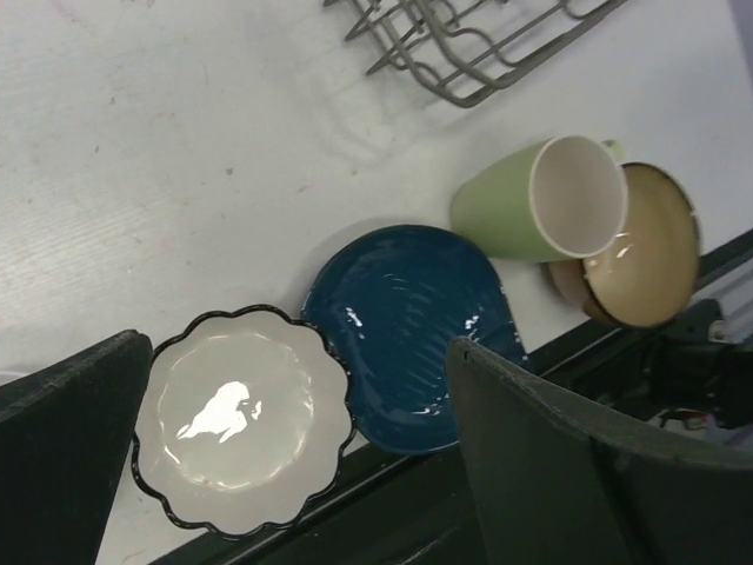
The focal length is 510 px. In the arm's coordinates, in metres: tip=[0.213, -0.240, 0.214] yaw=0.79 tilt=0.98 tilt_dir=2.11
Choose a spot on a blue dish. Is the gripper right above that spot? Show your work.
Blue dish: at (407, 294)
Going straight down, the gripper lands at: (208, 330)
Offset right in the picture ≈ 0.139 m
Offset up in the picture ≈ 0.024 m
Picture right, in the arm's axes = (cos(yaw), sin(yaw)) = (cos(0.79), sin(0.79)) = (0.704, 0.710)
Picture up, in the arm's axes = (-sin(yaw), cos(yaw)) = (-0.710, 0.704)
Move = offset right × picture right + offset up × picture up = 0.139 × (0.704, 0.710) + 0.024 × (-0.710, 0.704) = (0.081, 0.116) m
Goal = tip + move = (0.213, -0.240) + (0.081, 0.116) = (0.294, -0.124) m
Distance to move = √(0.081² + 0.116²) = 0.141 m
Lined up (within 0.02 m)? 0.141 ≥ 0.02, so no
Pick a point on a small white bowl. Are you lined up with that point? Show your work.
Small white bowl: at (244, 429)
Going straight down, the gripper lands at: (208, 330)
Offset right in the picture ≈ 0.029 m
Offset up in the picture ≈ -0.069 m
Picture right, in the arm's axes = (cos(yaw), sin(yaw)) = (cos(0.79), sin(0.79)) = (0.704, 0.710)
Picture up, in the arm's axes = (-sin(yaw), cos(yaw)) = (-0.710, 0.704)
Move = offset right × picture right + offset up × picture up = 0.029 × (0.704, 0.710) + (-0.069) × (-0.710, 0.704) = (0.069, -0.028) m
Goal = tip + move = (0.213, -0.240) + (0.069, -0.028) = (0.282, -0.268) m
Distance to move = √(0.069² + (-0.028)²) = 0.074 m
Lined up (within 0.02 m)? 0.074 ≥ 0.02, so no
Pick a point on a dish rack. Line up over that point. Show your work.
Dish rack: at (470, 44)
Going straight down, the gripper lands at: (208, 330)
Offset right in the picture ≈ 0.211 m
Offset up in the picture ≈ 0.233 m
Picture right, in the arm's axes = (cos(yaw), sin(yaw)) = (cos(0.79), sin(0.79)) = (0.704, 0.710)
Picture up, in the arm's axes = (-sin(yaw), cos(yaw)) = (-0.710, 0.704)
Move = offset right × picture right + offset up × picture up = 0.211 × (0.704, 0.710) + 0.233 × (-0.710, 0.704) = (-0.017, 0.314) m
Goal = tip + move = (0.213, -0.240) + (-0.017, 0.314) = (0.196, 0.074) m
Distance to move = √((-0.017)² + 0.314²) = 0.314 m
Lined up to begin with (within 0.02 m)? 0.314 ≥ 0.02, so no
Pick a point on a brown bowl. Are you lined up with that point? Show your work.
Brown bowl: at (628, 285)
Going straight down, the gripper lands at: (208, 330)
Offset right in the picture ≈ 0.357 m
Offset up in the picture ≈ 0.037 m
Picture right, in the arm's axes = (cos(yaw), sin(yaw)) = (cos(0.79), sin(0.79)) = (0.704, 0.710)
Picture up, in the arm's axes = (-sin(yaw), cos(yaw)) = (-0.710, 0.704)
Move = offset right × picture right + offset up × picture up = 0.357 × (0.704, 0.710) + 0.037 × (-0.710, 0.704) = (0.225, 0.280) m
Goal = tip + move = (0.213, -0.240) + (0.225, 0.280) = (0.438, 0.040) m
Distance to move = √(0.225² + 0.280²) = 0.359 m
Lined up (within 0.02 m)? 0.359 ≥ 0.02, so no
